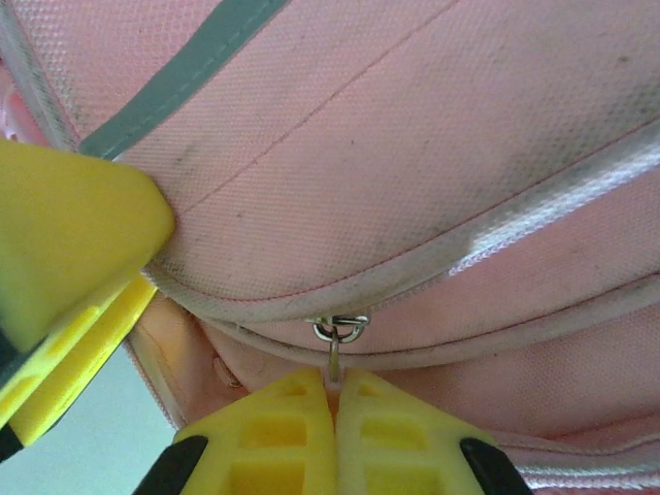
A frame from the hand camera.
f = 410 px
Guess how far the surface at x=23, y=439 is from the lens. Use m. Just the number.

0.099

What distance separates the surface at x=500, y=310 from the camera, in m? Just the number.

0.084

how far away is the surface at x=337, y=258 from the camera in this shot
Use m. Just the number.

0.079

Is the surface at x=113, y=201 further away from the camera than the surface at x=65, y=476? Reply YES or NO.

NO

